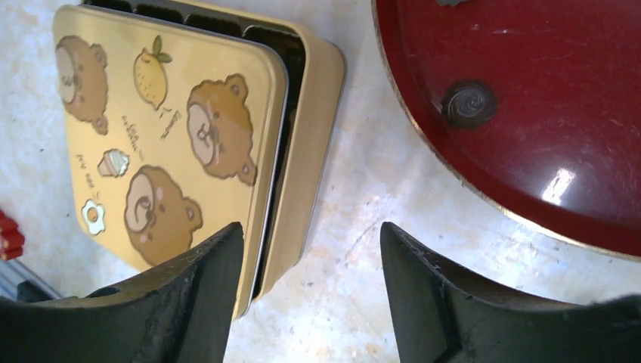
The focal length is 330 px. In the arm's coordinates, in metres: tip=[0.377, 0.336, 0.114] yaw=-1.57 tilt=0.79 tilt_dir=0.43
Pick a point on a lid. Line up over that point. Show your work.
Lid: pixel (172, 90)
Going straight down, the gripper lands at: (365, 192)
Offset right in the picture ≈ -0.101 m
Offset up in the picture ≈ 0.067 m
Picture right, in the arm's axes = (cos(yaw), sin(yaw)) = (cos(-1.57), sin(-1.57)) = (0.001, -1.000)
Picture up, in the arm's axes = (-sin(yaw), cos(yaw)) = (1.000, 0.001)
Move = offset right * picture right + offset up * picture up = -0.101 * (0.001, -1.000) + 0.067 * (1.000, 0.001) = (0.067, 0.101) m
New position = tip + move = (0.377, 0.336) + (0.067, 0.101) = (0.444, 0.437) m
Distance to move = sqrt(0.067^2 + 0.101^2) = 0.121 m
Already lined up (within 0.02 m)? 0.121 >= 0.02, so no
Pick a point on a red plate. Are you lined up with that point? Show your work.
Red plate: pixel (548, 159)
Going straight down, the gripper lands at: (365, 192)
Offset right in the picture ≈ 0.108 m
Offset up in the picture ≈ 0.029 m
Picture right, in the arm's axes = (cos(yaw), sin(yaw)) = (cos(-1.57), sin(-1.57)) = (0.001, -1.000)
Picture up, in the arm's axes = (-sin(yaw), cos(yaw)) = (1.000, 0.001)
Move = offset right * picture right + offset up * picture up = 0.108 * (0.001, -1.000) + 0.029 * (1.000, 0.001) = (0.029, -0.108) m
New position = tip + move = (0.377, 0.336) + (0.029, -0.108) = (0.406, 0.228) m
Distance to move = sqrt(0.029^2 + (-0.108)^2) = 0.112 m
Lined up (within 0.02 m)? 0.112 >= 0.02, so no
